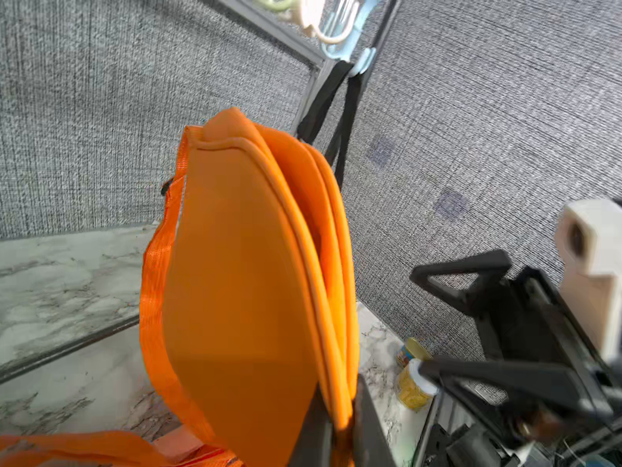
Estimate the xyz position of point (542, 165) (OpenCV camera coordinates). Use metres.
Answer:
(0.480, -0.132, 0.499)

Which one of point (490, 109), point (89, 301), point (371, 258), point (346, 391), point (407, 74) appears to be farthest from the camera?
point (371, 258)

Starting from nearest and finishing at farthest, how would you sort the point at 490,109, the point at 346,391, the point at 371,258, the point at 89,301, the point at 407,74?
the point at 346,391 < the point at 89,301 < the point at 490,109 < the point at 407,74 < the point at 371,258

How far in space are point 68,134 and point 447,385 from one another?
0.635 m

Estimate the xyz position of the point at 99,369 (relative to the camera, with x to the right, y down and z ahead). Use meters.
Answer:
(-0.283, 0.172, 0.378)

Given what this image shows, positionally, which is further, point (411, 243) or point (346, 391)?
point (411, 243)

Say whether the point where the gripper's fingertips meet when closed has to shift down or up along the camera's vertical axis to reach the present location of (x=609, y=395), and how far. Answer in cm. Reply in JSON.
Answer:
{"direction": "down", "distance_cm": 3.3}

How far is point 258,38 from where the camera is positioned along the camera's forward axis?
0.596 m

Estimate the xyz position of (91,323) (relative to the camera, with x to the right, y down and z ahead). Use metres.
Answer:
(-0.324, 0.126, 0.420)

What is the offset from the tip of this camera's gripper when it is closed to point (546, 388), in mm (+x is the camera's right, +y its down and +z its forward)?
(118, 26, 34)

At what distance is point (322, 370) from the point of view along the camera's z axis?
0.238 feet

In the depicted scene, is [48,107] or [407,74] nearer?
[48,107]

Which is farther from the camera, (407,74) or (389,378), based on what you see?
(407,74)

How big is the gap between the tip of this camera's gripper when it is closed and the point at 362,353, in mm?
536

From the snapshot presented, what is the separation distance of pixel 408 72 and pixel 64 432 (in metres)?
0.834

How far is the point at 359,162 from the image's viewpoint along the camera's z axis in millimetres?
732

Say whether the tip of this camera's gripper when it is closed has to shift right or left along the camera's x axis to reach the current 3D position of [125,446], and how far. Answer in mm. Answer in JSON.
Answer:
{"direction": "left", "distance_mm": 208}

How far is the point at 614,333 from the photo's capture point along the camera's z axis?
0.135 metres

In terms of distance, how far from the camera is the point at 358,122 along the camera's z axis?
717mm

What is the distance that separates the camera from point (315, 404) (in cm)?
7.6

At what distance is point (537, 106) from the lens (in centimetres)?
49.2

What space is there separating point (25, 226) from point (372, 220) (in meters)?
0.709

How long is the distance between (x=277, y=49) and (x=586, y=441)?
3.523ft

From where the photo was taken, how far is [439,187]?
62.1 centimetres

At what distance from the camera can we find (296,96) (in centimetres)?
76.5

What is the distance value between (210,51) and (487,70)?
0.579 metres

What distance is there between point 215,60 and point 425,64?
0.469 m
